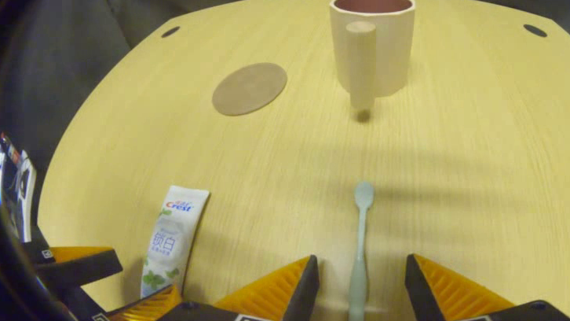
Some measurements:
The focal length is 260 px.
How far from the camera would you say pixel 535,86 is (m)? approximately 0.189m
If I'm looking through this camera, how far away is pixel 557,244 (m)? approximately 0.102m
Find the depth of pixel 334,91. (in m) approximately 0.252m
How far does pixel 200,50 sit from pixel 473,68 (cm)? approximately 42.2cm
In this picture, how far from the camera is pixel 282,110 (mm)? approximately 254mm
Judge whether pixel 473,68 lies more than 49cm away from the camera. no
